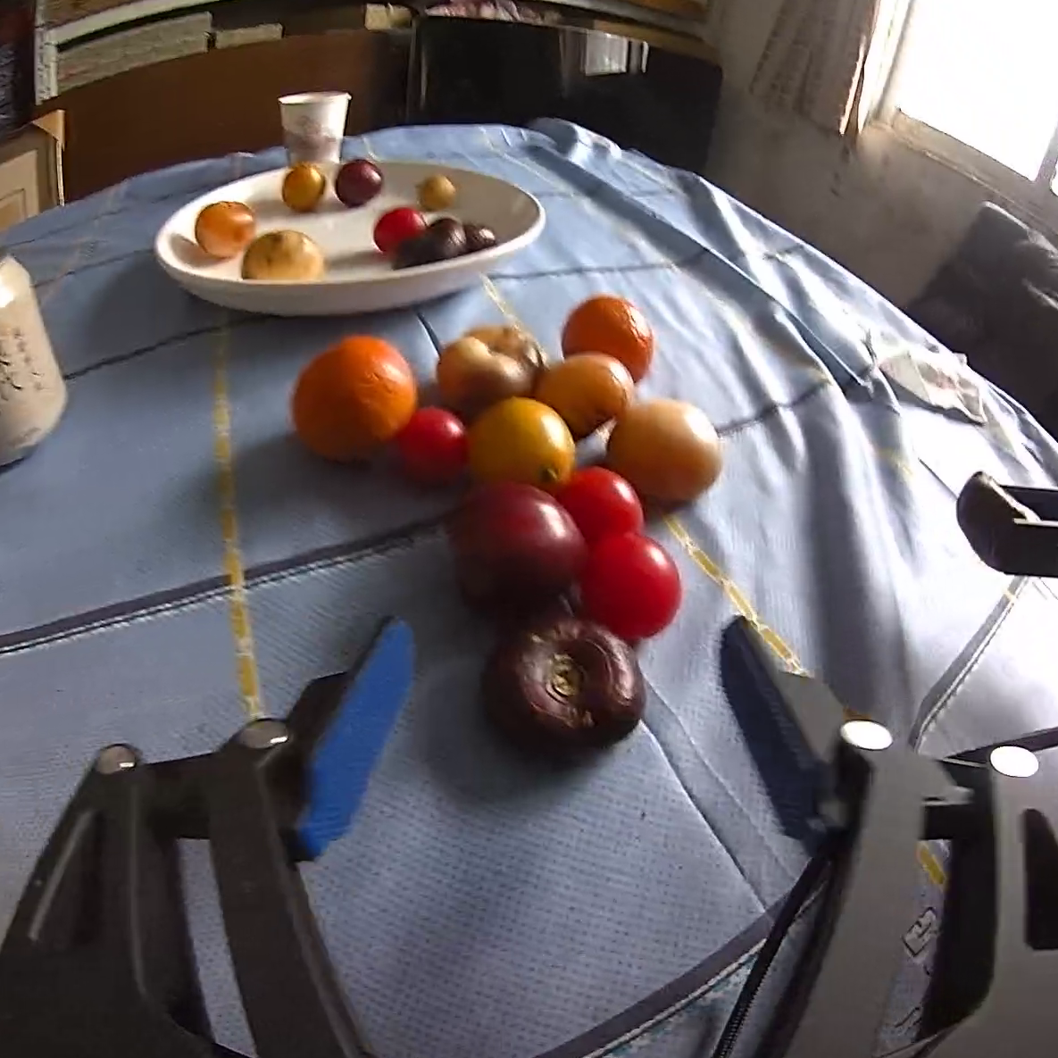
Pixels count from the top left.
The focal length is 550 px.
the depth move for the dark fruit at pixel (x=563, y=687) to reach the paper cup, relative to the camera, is farther
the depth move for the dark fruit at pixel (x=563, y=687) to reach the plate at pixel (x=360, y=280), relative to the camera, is farther
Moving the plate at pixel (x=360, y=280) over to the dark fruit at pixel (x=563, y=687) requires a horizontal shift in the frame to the right.
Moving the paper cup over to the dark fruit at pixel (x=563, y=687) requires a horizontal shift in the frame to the right.
